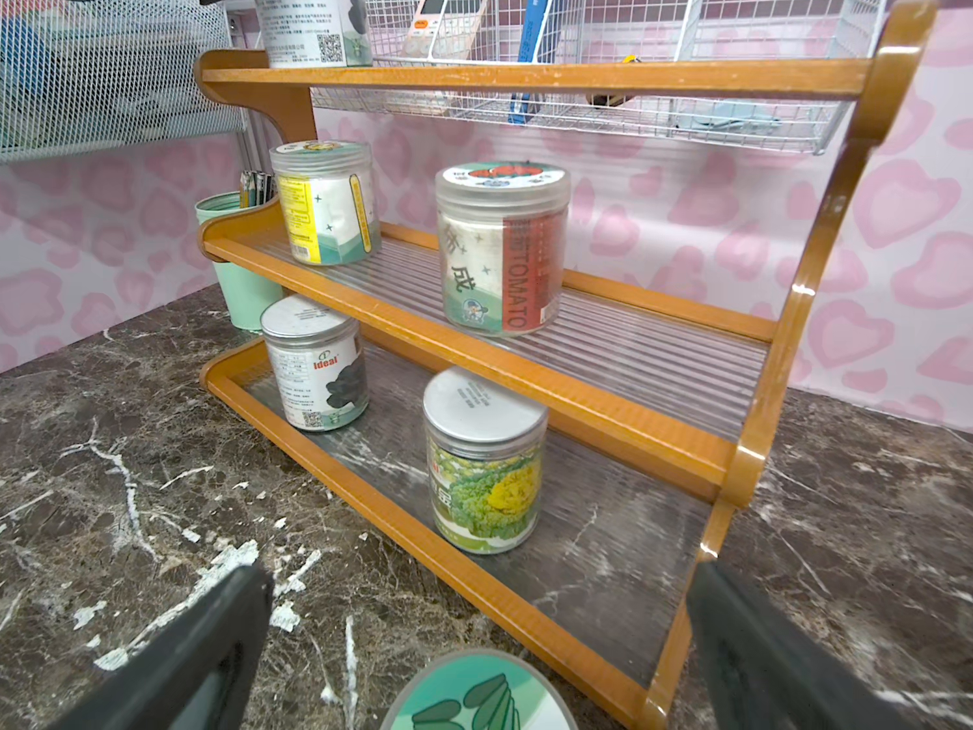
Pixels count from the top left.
- the white-lidded jar at (310, 335) distance along gripper axis (millimeters): 271
- jaw tip to the green-lidded jar at (475, 687) distance (millimeters): 124
- the white-lid jar at (501, 202) approach depth from the fingertips (millimeters): 186
- Own-frame vertical end effector shift toward the white-lid jar at (501, 202): up
